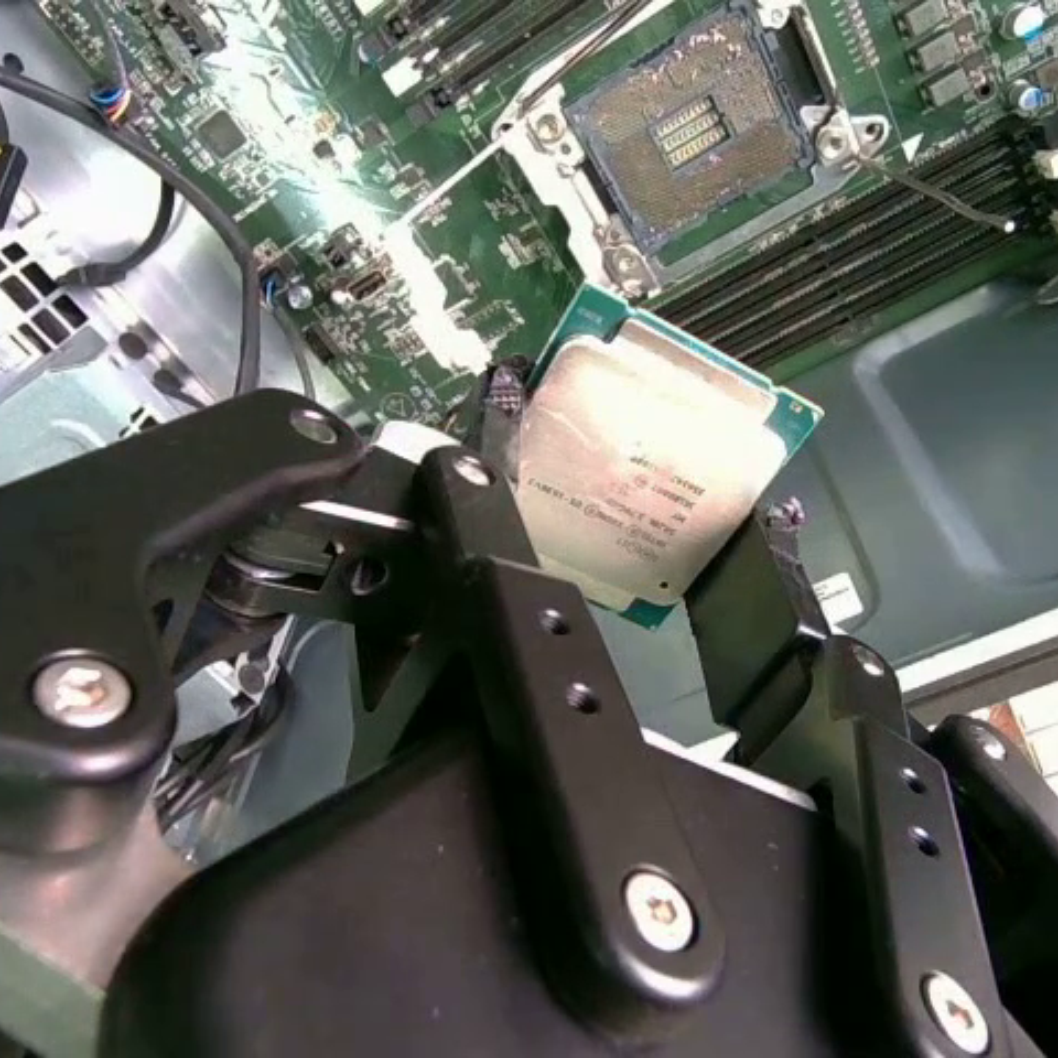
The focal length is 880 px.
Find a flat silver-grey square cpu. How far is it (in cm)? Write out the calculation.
Location: (666, 472)
Edges: (525, 399), (741, 523)
Size in pixels = sqrt((741 - 525)^2 + (523 - 399)^2) = 249 px
True size ≈ 4.4 cm
Depth = focal length * true size / size in pixels = 880 * 4.4 / 249 = 15.6 cm
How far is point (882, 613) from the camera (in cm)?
21.0
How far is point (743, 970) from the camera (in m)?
0.070
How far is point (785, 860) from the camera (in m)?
0.084
